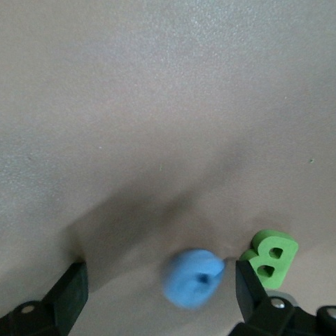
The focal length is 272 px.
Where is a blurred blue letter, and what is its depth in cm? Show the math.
Location: (194, 278)
Edges: (175, 305), (209, 251)
Size in pixels = sqrt((209 - 175)^2 + (305 - 251)^2) = 64 px
Physical size ≈ 3.5 cm
Depth = focal length * physical size / size in pixels = 272 * 3.5 / 64 = 14.9 cm
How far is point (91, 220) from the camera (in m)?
0.141
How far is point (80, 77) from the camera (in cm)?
12.4
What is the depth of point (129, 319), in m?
0.157
